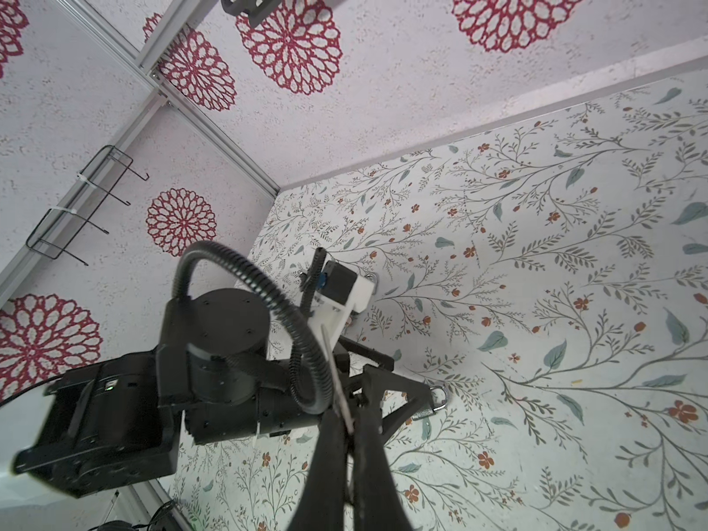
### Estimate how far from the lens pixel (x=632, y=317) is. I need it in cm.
Looks like 29 cm.

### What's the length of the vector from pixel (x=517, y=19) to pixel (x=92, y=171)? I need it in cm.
Around 82 cm.

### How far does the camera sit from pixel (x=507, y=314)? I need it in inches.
The depth is 14 in.

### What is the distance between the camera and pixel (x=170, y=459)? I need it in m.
It's roughly 0.21 m from the lens.

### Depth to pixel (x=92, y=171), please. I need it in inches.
24 in, roughly.

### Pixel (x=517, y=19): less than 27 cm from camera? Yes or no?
no

